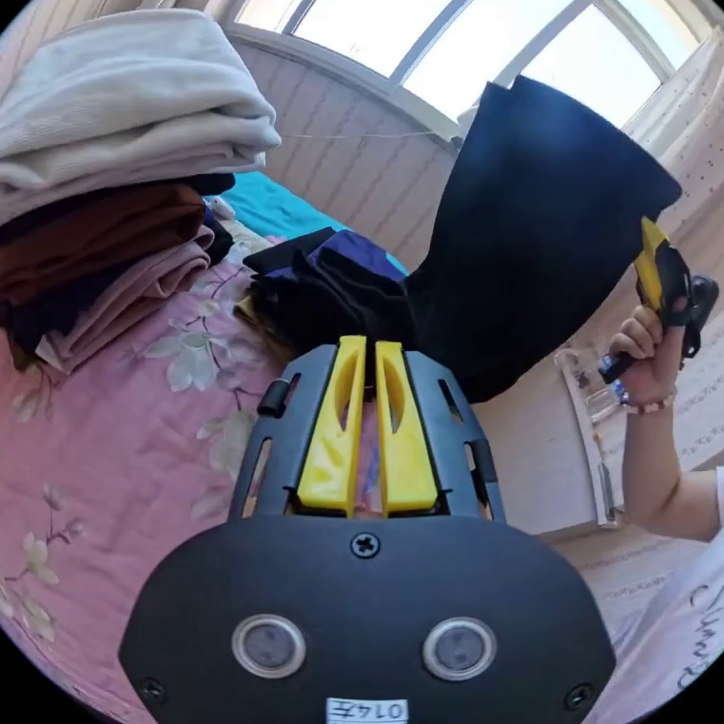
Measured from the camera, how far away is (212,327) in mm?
363

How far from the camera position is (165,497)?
0.746 ft

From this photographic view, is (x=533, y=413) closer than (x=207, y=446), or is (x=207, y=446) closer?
(x=207, y=446)

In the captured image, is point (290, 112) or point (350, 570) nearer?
point (350, 570)

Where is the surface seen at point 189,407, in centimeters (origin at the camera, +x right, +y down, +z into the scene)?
(-21.5, 6.1, 29.6)

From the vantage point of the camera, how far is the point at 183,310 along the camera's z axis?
34.8 centimetres

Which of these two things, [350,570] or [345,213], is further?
[345,213]

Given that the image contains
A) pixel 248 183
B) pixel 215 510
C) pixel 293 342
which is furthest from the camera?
pixel 248 183

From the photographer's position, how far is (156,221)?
0.753ft

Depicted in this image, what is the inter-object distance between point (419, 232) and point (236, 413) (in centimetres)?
127.1

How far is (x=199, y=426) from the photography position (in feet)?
0.957

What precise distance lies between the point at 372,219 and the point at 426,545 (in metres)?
1.452

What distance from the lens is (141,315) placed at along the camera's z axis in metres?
0.293

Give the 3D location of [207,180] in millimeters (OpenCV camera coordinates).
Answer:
(-215, -239, 276)

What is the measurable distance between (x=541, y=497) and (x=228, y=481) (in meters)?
1.055

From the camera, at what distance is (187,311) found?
35.1 centimetres

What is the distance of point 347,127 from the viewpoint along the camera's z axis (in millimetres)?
974

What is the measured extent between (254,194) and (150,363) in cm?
52.7

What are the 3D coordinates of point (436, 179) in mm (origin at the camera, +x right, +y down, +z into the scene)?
(349, -869, 1059)

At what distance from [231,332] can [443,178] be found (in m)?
1.219

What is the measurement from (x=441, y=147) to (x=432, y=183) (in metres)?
0.182

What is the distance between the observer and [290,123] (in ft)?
3.277

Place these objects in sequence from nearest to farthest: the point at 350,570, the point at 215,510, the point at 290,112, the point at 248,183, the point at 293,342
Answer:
1. the point at 350,570
2. the point at 215,510
3. the point at 293,342
4. the point at 248,183
5. the point at 290,112
